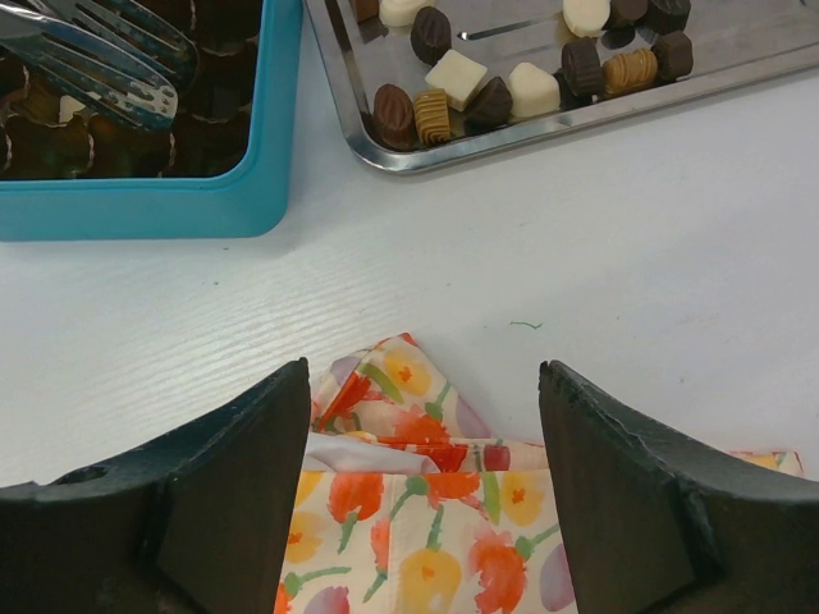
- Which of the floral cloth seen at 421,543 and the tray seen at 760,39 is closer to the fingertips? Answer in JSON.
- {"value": "floral cloth"}
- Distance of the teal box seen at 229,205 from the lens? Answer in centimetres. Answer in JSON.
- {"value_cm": 27.6}
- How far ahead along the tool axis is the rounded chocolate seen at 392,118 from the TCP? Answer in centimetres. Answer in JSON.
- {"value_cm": 20.4}
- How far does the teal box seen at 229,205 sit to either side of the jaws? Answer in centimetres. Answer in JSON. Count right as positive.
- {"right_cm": -9.8}
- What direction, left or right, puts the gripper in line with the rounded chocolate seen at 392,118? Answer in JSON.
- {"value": "left"}
